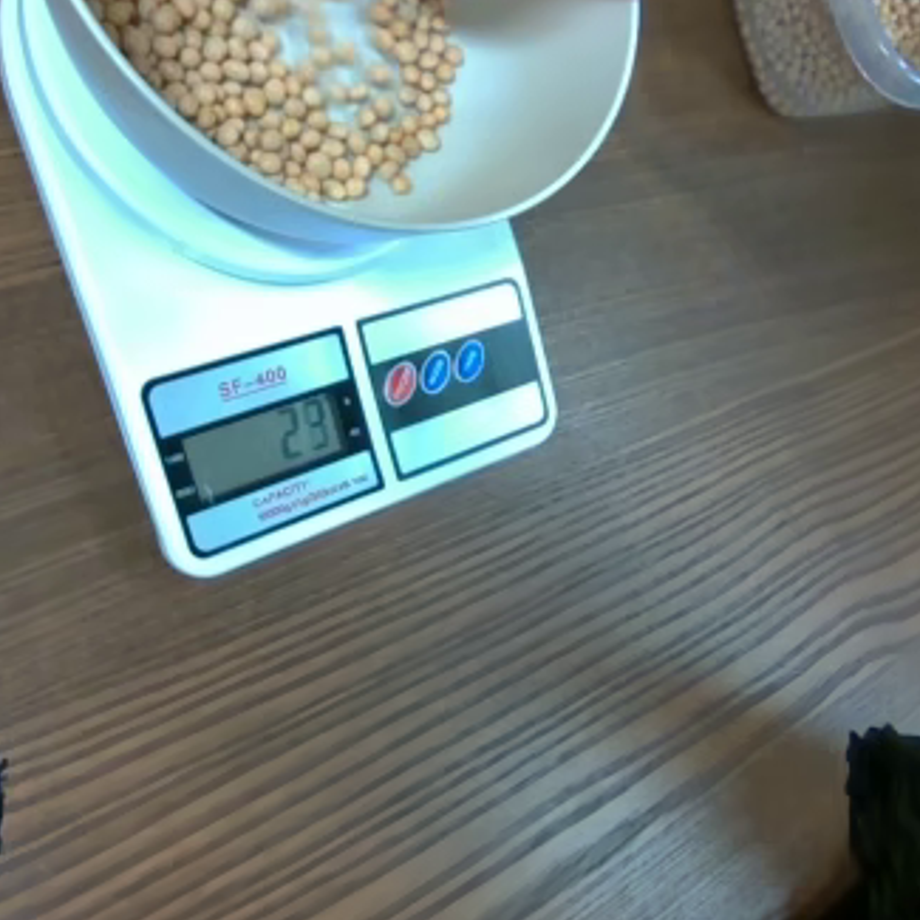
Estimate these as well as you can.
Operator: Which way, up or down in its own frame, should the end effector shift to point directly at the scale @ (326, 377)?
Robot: down
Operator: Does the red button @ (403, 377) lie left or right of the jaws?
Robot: left
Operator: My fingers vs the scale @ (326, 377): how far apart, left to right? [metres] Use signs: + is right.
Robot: -0.038
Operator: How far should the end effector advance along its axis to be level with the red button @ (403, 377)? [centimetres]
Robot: 21.5
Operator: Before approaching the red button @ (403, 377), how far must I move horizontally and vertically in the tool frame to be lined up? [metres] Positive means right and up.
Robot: -0.014, -0.042
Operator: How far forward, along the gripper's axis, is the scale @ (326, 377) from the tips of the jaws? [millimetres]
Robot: 202
